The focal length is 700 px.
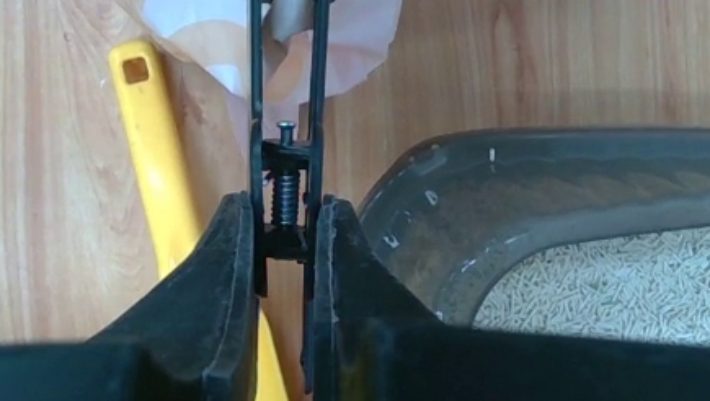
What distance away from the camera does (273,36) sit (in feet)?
0.50

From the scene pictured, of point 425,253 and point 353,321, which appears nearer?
point 353,321

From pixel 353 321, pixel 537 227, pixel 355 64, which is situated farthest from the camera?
pixel 537 227

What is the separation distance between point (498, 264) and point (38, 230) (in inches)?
8.77

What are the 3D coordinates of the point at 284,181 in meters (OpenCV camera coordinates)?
(-0.015, -0.004, 0.143)

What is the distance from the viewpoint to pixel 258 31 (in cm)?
15.0

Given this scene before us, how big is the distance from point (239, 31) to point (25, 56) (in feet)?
0.58

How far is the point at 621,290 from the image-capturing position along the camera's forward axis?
0.36 metres

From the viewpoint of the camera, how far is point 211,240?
11.8 centimetres

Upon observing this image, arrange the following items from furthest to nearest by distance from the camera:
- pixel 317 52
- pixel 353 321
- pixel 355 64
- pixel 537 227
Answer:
pixel 537 227 → pixel 355 64 → pixel 317 52 → pixel 353 321

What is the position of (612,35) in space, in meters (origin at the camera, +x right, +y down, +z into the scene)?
(0.126, -0.082, 0.352)

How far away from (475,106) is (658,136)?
3.44 inches

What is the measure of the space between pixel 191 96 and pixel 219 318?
0.26 meters

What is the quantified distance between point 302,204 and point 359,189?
0.20 metres

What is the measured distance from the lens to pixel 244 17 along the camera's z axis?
7.61 inches

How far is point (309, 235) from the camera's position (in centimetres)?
13.2

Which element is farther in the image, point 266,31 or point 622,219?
point 622,219

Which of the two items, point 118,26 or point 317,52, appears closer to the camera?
point 317,52

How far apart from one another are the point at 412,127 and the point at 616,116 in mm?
102

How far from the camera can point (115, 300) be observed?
13.42 inches

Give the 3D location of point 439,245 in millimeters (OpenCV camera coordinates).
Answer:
(29, 15, 250)

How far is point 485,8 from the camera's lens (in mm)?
343

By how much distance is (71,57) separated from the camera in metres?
0.32
